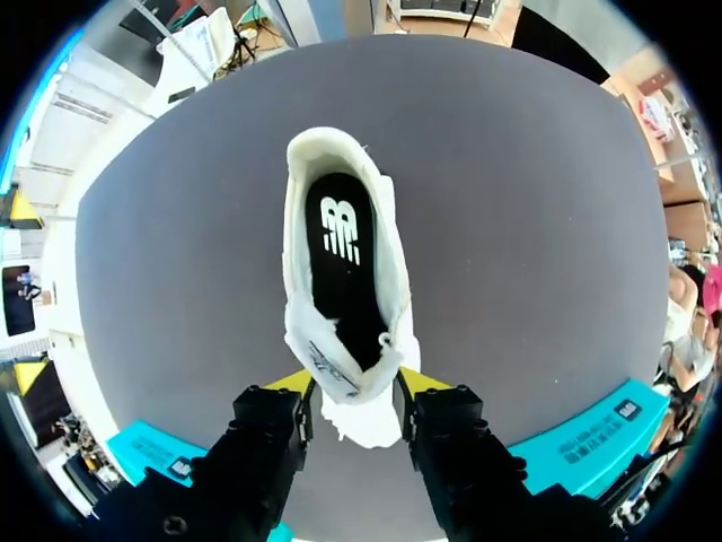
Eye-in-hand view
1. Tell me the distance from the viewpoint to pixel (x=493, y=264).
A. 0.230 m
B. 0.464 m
A.
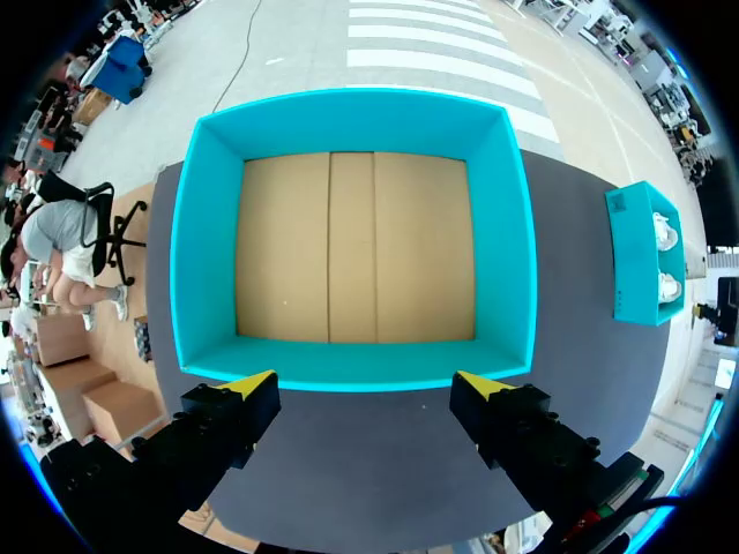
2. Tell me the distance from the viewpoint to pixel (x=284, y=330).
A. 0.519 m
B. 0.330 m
B.
